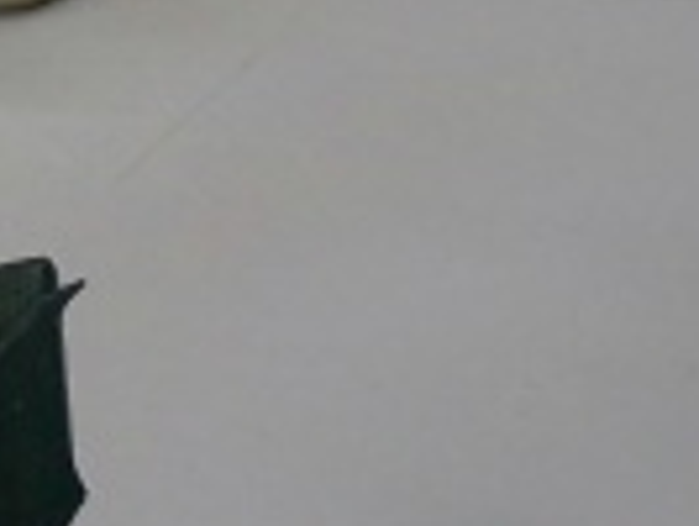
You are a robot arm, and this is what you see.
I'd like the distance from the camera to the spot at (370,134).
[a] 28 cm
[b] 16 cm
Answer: [a]
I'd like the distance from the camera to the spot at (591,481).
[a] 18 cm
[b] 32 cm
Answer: [a]
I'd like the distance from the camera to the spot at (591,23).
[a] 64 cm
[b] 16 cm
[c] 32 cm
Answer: [c]
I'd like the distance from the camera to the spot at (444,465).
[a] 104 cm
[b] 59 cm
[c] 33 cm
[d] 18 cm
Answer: [d]
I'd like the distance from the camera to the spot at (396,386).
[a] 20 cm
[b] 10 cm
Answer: [a]
